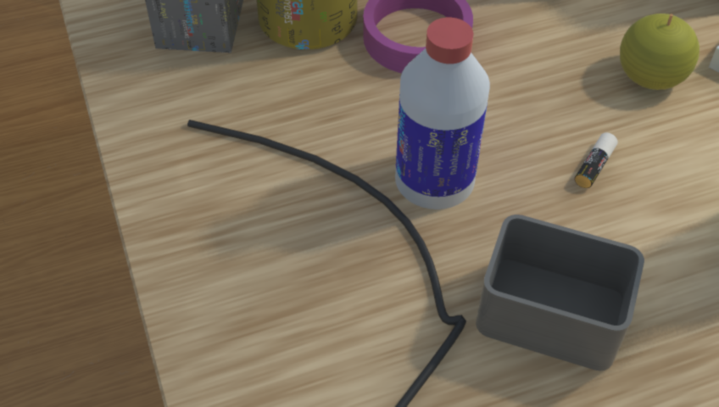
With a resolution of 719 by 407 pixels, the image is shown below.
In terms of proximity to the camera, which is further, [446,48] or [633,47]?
[633,47]

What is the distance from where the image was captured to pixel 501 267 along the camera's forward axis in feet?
2.220

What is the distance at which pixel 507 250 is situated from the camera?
67.1 cm

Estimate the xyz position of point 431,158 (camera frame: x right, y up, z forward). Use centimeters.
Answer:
(5.0, 3.2, 66.8)

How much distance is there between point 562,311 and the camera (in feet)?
1.960

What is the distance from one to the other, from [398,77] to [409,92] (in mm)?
161

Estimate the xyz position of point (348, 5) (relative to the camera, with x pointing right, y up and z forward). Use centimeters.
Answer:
(-0.9, 16.4, 79.6)

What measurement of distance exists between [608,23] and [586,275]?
0.916ft

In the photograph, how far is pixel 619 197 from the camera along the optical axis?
72.0cm

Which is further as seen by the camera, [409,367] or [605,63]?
[605,63]

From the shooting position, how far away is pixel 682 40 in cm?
74.9

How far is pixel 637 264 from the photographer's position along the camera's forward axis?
62.6cm

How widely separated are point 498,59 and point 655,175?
0.549 ft

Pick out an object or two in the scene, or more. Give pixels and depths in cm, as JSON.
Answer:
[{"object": "bottle", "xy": [441, 118], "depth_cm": 63.5}]

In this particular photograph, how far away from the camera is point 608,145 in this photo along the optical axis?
2.408ft

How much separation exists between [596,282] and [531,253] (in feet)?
0.162

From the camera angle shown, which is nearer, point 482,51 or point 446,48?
point 446,48

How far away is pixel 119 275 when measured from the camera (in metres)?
1.438
